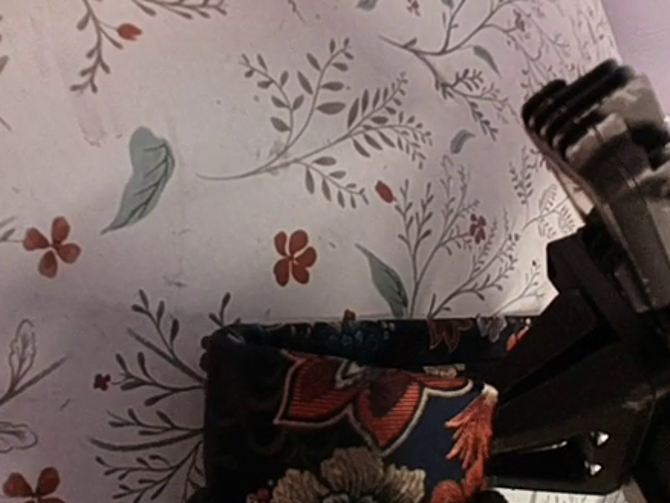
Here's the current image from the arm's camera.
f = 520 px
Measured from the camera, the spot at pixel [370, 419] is 0.074 m away.
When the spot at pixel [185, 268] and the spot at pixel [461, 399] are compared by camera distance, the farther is the spot at pixel [185, 268].
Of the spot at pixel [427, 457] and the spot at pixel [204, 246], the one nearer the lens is the spot at pixel [427, 457].
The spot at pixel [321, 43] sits 0.167 m from the camera.
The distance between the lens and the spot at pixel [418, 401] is 0.075 m.
